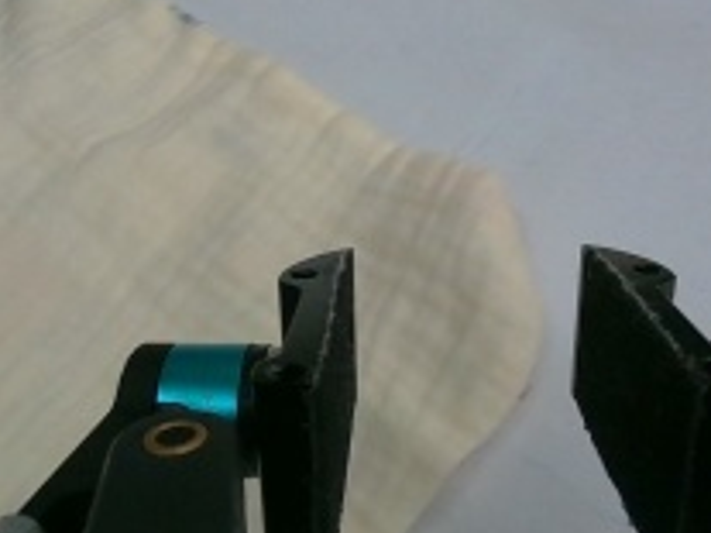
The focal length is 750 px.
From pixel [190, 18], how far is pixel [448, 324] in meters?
0.149
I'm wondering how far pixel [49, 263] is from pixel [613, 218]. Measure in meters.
0.159
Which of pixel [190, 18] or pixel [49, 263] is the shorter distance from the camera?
pixel [49, 263]
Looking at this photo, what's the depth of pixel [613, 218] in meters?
0.203
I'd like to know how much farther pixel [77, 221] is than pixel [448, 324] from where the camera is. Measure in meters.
0.031
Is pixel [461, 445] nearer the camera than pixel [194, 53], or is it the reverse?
pixel [461, 445]
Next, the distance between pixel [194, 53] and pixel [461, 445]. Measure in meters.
0.161
